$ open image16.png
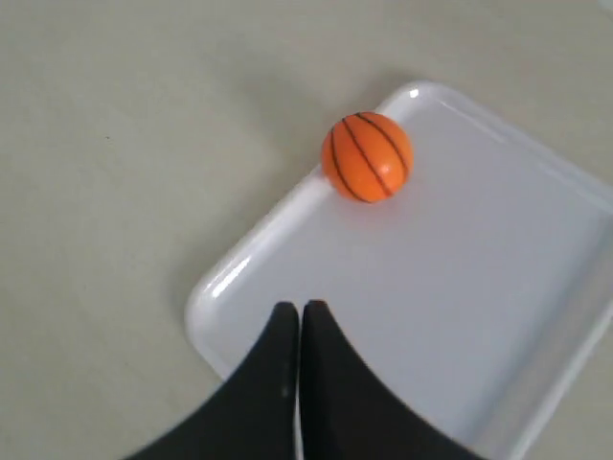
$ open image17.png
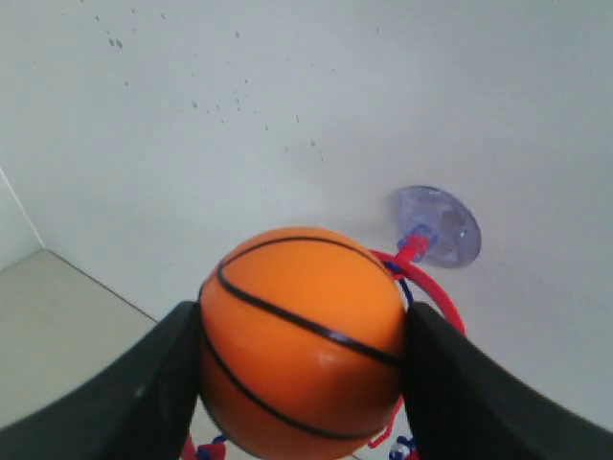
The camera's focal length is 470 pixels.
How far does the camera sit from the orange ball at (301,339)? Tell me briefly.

97 mm from the camera.

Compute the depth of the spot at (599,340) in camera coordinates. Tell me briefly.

Roughly 169 mm.

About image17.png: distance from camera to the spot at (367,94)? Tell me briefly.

Close to 185 mm.

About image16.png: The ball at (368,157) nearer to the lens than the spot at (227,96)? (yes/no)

yes

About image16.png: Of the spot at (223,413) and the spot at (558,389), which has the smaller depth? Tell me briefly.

Closer: the spot at (223,413)

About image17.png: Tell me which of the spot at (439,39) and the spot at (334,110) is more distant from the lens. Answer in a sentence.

The more distant is the spot at (334,110).

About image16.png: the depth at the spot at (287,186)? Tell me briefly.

Maybe 337 mm.

